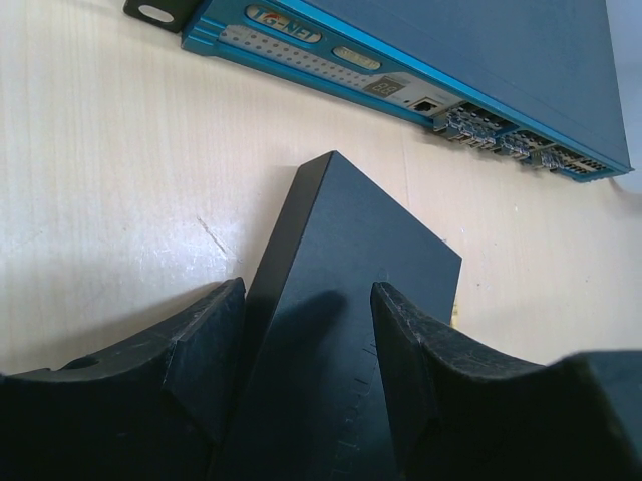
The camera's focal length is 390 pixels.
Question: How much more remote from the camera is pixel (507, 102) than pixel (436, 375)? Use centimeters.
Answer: 15.6 cm

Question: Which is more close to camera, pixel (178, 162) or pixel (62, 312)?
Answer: pixel (62, 312)

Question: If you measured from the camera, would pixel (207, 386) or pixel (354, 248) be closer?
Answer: pixel (207, 386)

